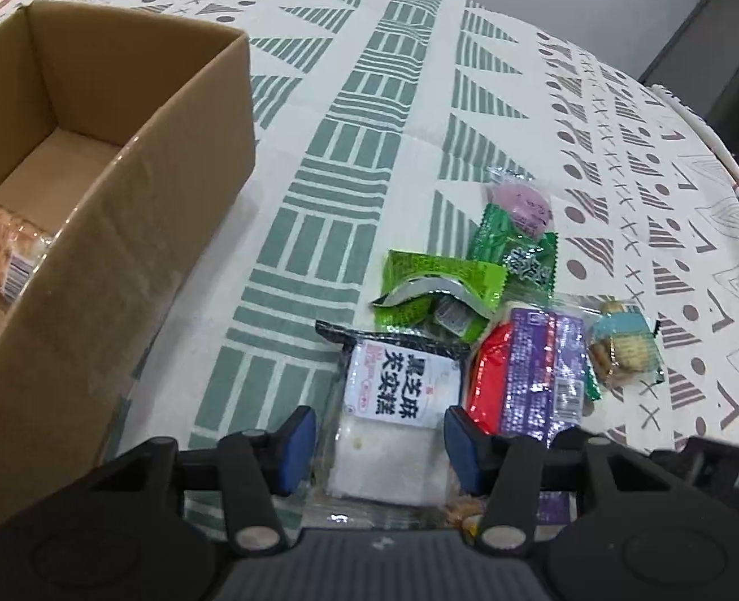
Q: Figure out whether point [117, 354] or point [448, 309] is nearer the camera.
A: Point [117, 354]
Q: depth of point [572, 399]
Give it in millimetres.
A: About 173 millimetres
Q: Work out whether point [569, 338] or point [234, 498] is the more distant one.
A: Point [569, 338]
